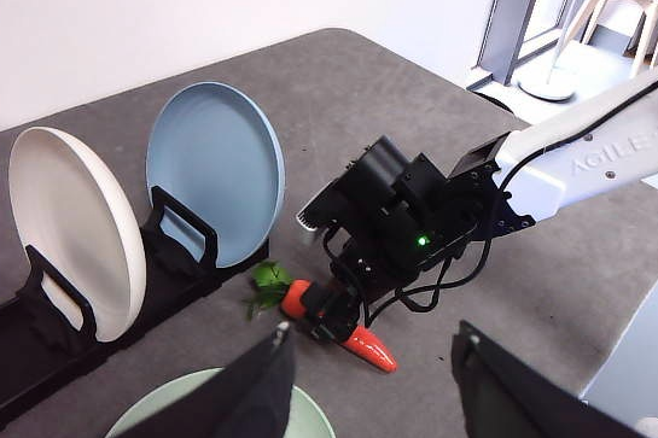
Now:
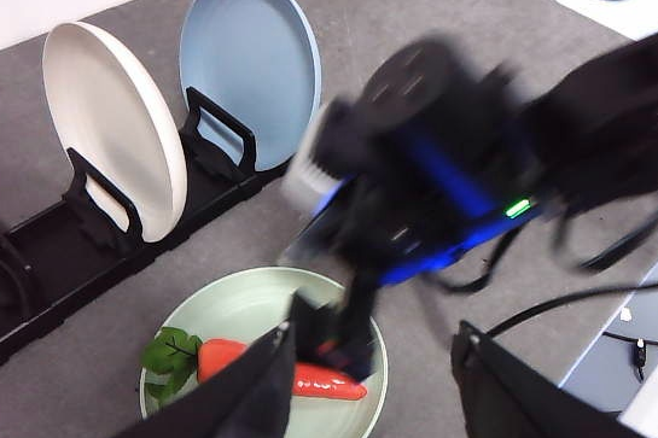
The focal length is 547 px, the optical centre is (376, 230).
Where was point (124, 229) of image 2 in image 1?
[78, 328]
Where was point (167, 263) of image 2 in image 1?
[119, 364]
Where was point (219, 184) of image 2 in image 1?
[179, 280]
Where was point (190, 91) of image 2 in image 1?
[155, 189]
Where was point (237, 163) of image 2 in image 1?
[198, 260]
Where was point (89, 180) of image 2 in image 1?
[46, 277]
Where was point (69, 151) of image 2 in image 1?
[28, 248]
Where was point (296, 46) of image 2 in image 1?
[261, 151]
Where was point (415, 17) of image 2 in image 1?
[376, 121]
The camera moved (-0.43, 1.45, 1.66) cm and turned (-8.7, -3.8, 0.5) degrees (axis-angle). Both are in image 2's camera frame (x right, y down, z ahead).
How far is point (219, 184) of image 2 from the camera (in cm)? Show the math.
Same point in image 1: (179, 280)
Lens distortion: small
Corrected for the turn = (179, 280) rotated by (8.7, 3.8, -0.5) degrees = (220, 198)
Disparity in y = 198 - 184 = 14 px
Pixels from centre = 198 - 230 = -32 px
Depth = (focal length · move down - pixels from centre · move ahead) / disparity = (547 · 1.45 - (-32) · 1.66) / 14 = (793.15 - (-53.12)) / 14 = 846.27 / 14 = 60.4 cm
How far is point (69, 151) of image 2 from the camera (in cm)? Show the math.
Same point in image 1: (28, 248)
Lens distortion: small
Corrected for the turn = (28, 248) rotated by (8.7, 3.8, -0.5) degrees = (75, 168)
Disparity in y = 168 - 151 = 17 px
Pixels from centre = 168 - 230 = -62 px
Depth = (focal length · move down - pixels from centre · move ahead) / disparity = (547 · 1.45 - (-62) · 1.66) / 17 = (793.15 - (-102.92)) / 17 = 896.07 / 17 = 52.7 cm
